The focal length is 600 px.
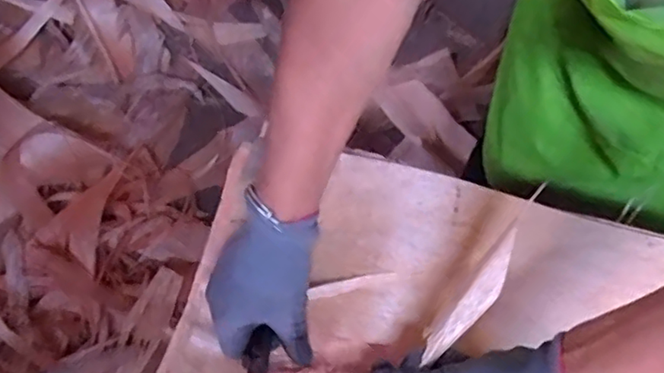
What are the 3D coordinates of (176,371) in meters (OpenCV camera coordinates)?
(-0.128, 0.153, 0.479)

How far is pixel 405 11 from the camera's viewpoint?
386 millimetres

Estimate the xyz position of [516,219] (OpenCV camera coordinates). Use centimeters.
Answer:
(15.6, 2.9, 51.4)

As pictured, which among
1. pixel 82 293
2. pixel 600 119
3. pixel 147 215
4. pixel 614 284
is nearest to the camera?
pixel 614 284

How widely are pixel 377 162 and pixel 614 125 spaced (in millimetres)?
228

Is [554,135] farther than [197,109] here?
No

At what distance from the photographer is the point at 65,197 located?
1147 mm

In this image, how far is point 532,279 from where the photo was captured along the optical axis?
49.3cm

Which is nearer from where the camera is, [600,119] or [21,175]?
[600,119]

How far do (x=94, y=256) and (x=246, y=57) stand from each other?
1.833ft

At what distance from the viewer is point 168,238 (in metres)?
1.13

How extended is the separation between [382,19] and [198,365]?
30.5cm

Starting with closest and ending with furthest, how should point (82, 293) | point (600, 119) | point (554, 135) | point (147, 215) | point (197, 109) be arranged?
point (600, 119), point (554, 135), point (82, 293), point (147, 215), point (197, 109)

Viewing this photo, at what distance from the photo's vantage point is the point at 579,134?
0.63m

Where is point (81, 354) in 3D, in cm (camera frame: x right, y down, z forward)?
(-45.6, 30.5, 105.3)

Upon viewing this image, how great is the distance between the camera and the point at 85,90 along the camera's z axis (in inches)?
49.52

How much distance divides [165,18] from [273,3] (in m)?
0.24

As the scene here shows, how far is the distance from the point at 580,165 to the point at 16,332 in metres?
0.94

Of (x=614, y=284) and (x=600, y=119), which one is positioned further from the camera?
(x=600, y=119)

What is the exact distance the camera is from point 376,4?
0.37m

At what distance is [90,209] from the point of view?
1.06 meters

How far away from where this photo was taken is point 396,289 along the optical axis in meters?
0.48

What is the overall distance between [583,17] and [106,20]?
1.04m
